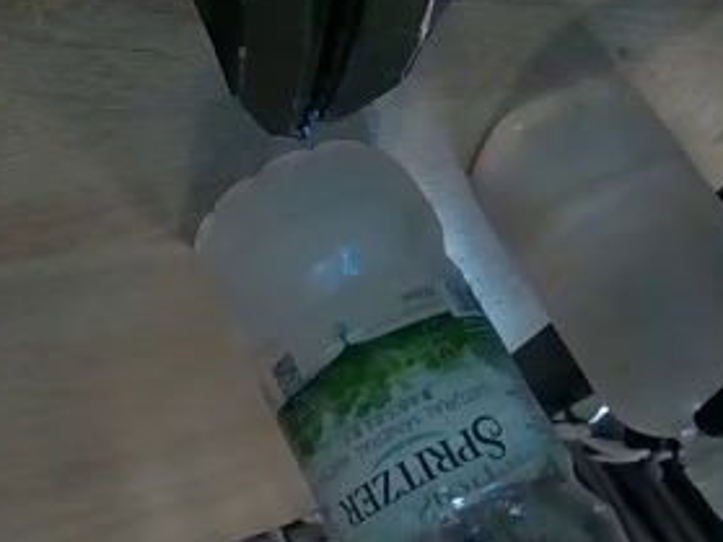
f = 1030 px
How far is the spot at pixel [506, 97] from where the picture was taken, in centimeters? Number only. 26.5
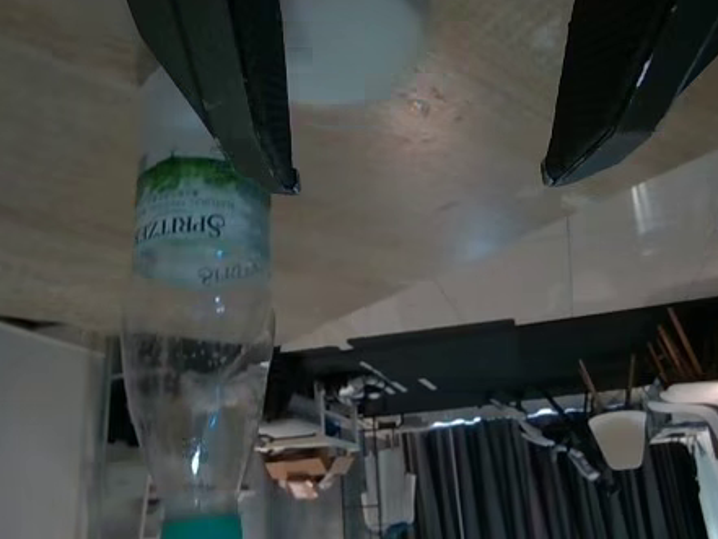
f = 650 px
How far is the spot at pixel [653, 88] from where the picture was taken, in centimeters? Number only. 7.6
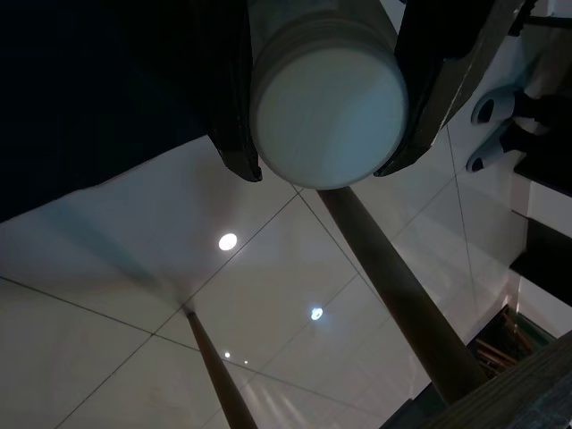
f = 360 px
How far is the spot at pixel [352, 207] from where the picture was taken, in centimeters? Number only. 51.9
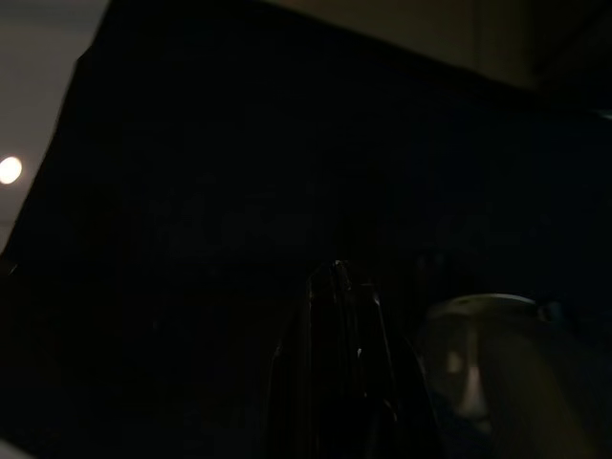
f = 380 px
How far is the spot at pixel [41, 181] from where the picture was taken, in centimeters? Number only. 78.4
